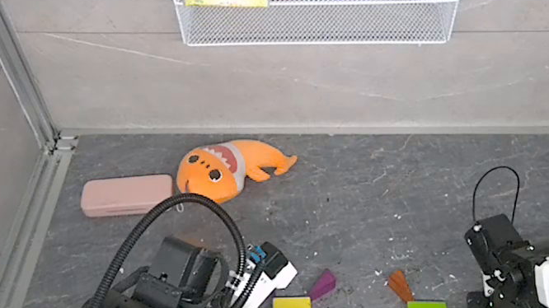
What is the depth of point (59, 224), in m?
1.097
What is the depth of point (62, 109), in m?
1.228
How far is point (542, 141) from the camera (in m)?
1.224
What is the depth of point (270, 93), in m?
1.194
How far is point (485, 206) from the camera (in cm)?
111.4
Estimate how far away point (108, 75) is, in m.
1.163
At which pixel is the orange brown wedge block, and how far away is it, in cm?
(396, 282), 99.1 cm
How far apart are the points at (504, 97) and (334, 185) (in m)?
0.386
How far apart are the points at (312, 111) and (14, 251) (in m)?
0.626
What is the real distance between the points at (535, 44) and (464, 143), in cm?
23.2
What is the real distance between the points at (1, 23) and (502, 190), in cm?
95.2
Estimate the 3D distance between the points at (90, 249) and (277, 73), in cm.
47.3
